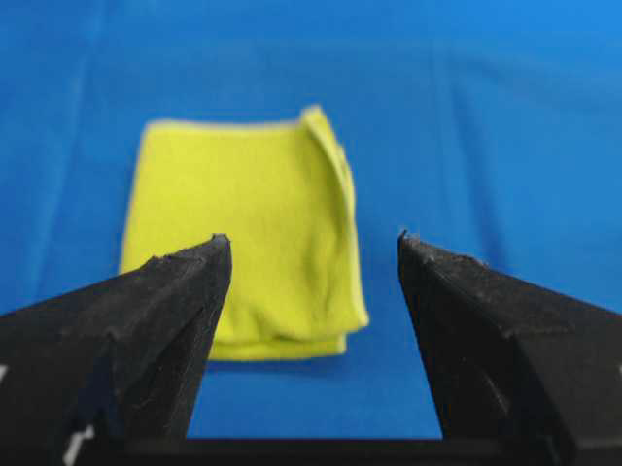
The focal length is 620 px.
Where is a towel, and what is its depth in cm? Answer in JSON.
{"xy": [270, 184], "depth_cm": 40.0}
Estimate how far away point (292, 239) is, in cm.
37.6
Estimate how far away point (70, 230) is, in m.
0.405
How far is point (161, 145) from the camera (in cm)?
41.2
